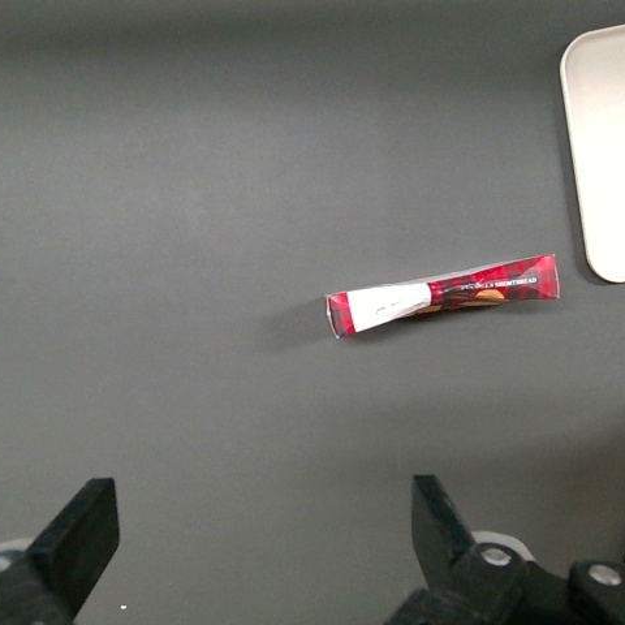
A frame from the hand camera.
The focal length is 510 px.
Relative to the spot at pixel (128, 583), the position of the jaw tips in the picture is higher.
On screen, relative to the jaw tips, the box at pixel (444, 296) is higher.
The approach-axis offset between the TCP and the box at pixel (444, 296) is 31.4 centimetres.
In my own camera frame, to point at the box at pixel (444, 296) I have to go up.
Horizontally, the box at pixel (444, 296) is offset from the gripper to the right.
